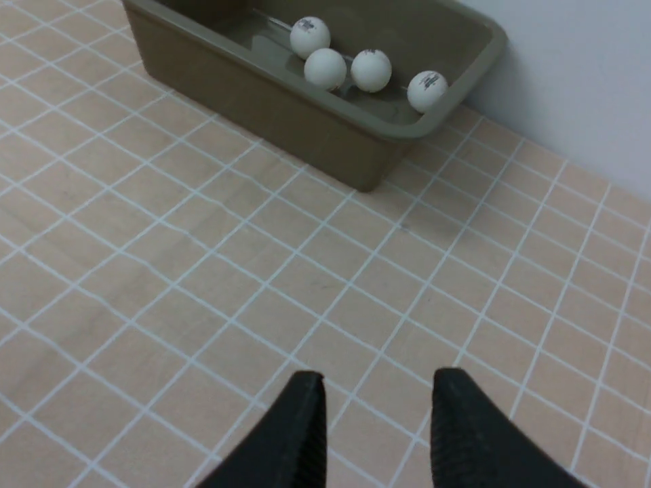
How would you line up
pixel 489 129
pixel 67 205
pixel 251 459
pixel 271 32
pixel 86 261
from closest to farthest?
pixel 251 459 → pixel 86 261 → pixel 67 205 → pixel 489 129 → pixel 271 32

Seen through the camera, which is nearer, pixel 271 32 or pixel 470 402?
pixel 470 402

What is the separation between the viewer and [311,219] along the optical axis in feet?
1.615

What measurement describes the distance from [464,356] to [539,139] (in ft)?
0.956

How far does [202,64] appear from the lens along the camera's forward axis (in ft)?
1.664

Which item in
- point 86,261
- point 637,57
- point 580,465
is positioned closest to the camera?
point 580,465

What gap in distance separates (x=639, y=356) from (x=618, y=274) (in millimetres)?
82

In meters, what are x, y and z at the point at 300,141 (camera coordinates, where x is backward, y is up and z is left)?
(-0.514, 0.085, 0.021)

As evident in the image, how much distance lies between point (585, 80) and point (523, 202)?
127 mm

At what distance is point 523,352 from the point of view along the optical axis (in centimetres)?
44.1

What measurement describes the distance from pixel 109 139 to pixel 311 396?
458 millimetres

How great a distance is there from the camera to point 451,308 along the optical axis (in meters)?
0.457

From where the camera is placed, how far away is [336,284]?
454mm

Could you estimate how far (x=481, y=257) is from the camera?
49.8 cm

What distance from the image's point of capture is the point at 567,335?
0.459 meters

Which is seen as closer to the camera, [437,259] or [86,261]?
[86,261]

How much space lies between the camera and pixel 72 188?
47.1cm

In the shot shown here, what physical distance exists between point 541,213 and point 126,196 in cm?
35.3

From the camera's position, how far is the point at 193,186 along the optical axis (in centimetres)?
49.5

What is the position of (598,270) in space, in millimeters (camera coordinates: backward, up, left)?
(-511, -23, -231)

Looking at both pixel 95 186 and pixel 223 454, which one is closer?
pixel 223 454

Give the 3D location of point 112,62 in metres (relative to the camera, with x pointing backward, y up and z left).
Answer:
(-0.578, 0.166, 0.193)

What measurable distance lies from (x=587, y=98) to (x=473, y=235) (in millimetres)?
184
